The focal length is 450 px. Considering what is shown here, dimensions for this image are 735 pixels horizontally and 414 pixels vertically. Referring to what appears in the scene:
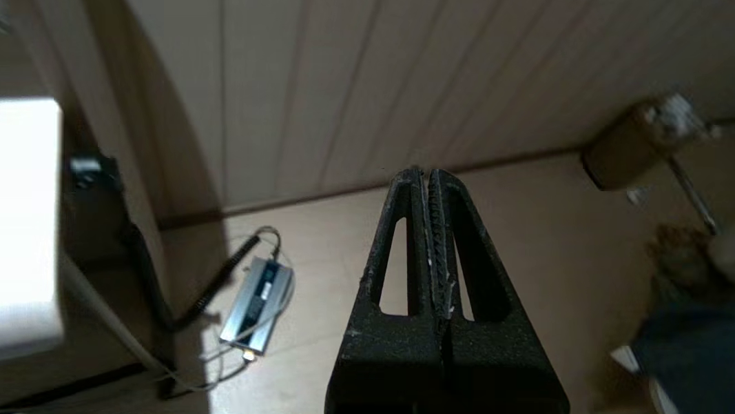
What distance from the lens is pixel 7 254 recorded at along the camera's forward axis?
36.9 centimetres

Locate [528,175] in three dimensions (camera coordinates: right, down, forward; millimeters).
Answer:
(528, -104, 1432)

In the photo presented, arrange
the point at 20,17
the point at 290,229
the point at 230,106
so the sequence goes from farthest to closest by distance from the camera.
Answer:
the point at 290,229 > the point at 230,106 > the point at 20,17

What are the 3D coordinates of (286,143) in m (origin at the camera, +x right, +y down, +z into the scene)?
(-0.153, -0.120, 0.843)

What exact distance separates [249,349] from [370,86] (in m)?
0.660

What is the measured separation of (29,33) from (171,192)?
0.601m

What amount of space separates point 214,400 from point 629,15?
3.910 ft

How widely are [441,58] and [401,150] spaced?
26.6 cm

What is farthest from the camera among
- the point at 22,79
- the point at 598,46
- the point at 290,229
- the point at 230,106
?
the point at 290,229

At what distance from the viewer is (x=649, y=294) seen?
1.384 m

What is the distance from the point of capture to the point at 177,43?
23.06 inches

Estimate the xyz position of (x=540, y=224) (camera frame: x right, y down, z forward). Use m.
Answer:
(0.549, 0.055, 1.389)

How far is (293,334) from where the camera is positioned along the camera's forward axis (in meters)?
1.107

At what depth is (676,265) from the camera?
1.408 metres

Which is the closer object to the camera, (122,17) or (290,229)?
(122,17)

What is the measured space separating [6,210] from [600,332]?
139.6 centimetres

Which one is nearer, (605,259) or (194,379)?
(194,379)

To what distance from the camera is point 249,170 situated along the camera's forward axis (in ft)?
2.936

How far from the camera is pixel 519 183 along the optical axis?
140.6 cm

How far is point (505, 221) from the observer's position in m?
1.362

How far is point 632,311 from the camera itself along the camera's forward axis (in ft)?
4.416

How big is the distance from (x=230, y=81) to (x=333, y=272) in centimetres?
60.8

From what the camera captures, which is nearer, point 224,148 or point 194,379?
point 224,148
